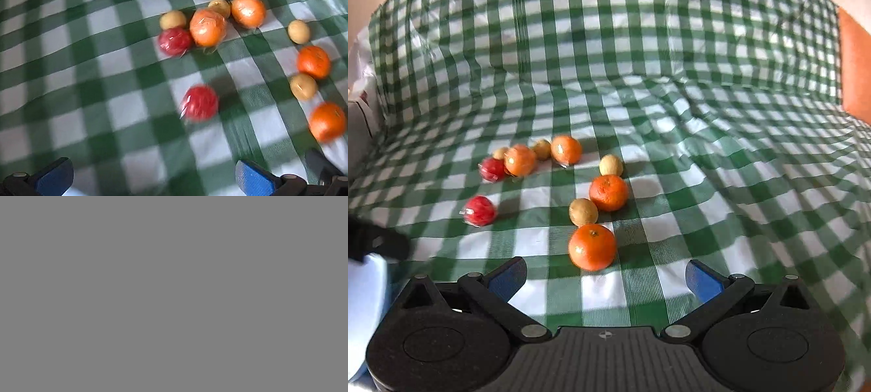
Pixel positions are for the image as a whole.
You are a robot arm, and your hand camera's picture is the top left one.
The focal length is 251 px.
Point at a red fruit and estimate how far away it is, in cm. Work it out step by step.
Position in the image: (199, 103)
Opposite edges: (198, 83), (198, 121)
Size in the image = 121 - 83 = 38 px
True size ≈ 3.2 cm
Depth = focal length · true size / size in the image = 251 · 3.2 / 38 = 21.1 cm
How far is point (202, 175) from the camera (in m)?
0.196
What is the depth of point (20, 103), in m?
0.234
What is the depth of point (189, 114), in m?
0.210
